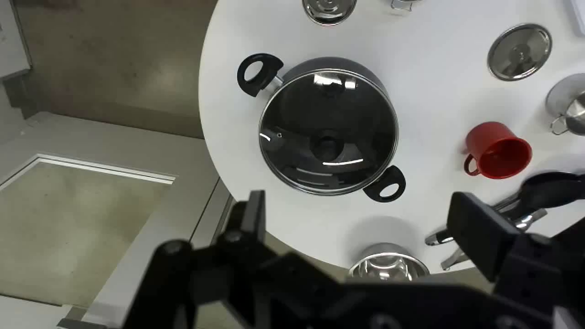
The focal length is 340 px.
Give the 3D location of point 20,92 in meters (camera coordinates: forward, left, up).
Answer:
(1.558, 1.267, 0.343)

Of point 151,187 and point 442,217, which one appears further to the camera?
point 151,187

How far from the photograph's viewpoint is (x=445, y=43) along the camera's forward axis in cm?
60.0

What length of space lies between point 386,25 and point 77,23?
4.688 feet

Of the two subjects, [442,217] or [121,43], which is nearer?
[442,217]

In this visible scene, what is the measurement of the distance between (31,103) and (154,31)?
76.1 cm

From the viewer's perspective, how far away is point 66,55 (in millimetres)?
1523

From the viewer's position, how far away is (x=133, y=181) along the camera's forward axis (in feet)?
4.53

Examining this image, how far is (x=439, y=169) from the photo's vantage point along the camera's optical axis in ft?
2.44

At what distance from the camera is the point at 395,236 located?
2.849 ft

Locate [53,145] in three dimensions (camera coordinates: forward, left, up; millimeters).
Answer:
(1441, 1032, 85)

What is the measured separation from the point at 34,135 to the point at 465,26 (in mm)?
1712

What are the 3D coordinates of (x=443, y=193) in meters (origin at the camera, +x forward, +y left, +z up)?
(0.780, -0.348, -0.064)

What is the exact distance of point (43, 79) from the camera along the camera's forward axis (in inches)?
62.92

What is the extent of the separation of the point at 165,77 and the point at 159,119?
22.5 cm

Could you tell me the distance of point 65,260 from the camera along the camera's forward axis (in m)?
1.11

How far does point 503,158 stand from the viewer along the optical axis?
642mm

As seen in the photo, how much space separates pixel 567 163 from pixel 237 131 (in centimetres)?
70.3

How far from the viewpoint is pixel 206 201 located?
127.2 cm

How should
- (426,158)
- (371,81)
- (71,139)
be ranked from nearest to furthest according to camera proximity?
(371,81)
(426,158)
(71,139)

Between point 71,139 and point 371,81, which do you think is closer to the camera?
point 371,81

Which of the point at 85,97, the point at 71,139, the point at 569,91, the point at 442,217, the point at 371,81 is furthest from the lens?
the point at 85,97

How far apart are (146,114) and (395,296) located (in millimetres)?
1739
